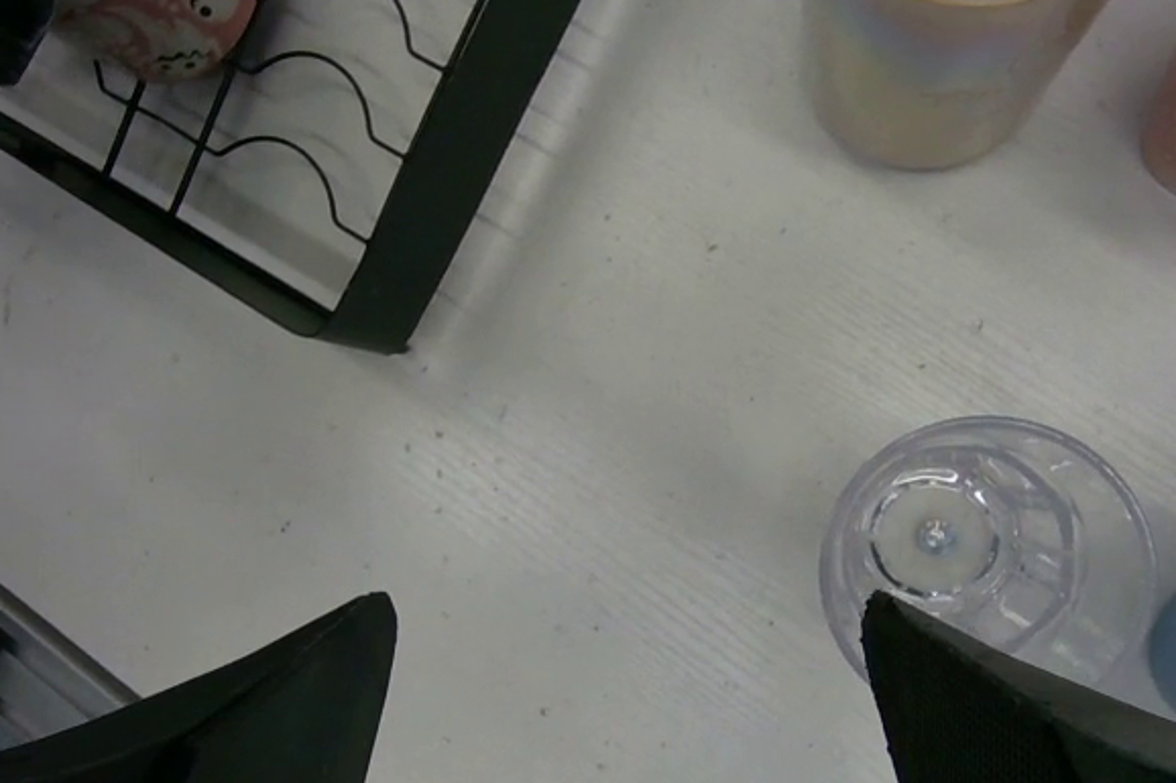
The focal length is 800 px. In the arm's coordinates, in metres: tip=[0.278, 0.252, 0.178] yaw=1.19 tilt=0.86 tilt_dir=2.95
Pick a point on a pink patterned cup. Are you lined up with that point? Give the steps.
Pink patterned cup: pixel (163, 31)
Going straight down, the gripper lands at: (722, 517)
Error right in the picture ≈ -0.198 m
Error up in the picture ≈ 0.179 m
Picture right, in the arm's axes = (cos(yaw), sin(yaw)) = (cos(1.19), sin(1.19)) = (0.372, 0.928)
Picture up, in the arm's axes = (-sin(yaw), cos(yaw)) = (-0.928, 0.372)
Move = error right × picture right + error up × picture up = -0.198 × (0.372, 0.928) + 0.179 × (-0.928, 0.372) = (-0.240, -0.117) m
New position = tip + move = (0.278, 0.252) + (-0.240, -0.117) = (0.038, 0.135) m
Distance to move = √((-0.240)² + (-0.117)²) = 0.267 m
Lined up (within 0.02 m)? 0.267 ≥ 0.02, so no
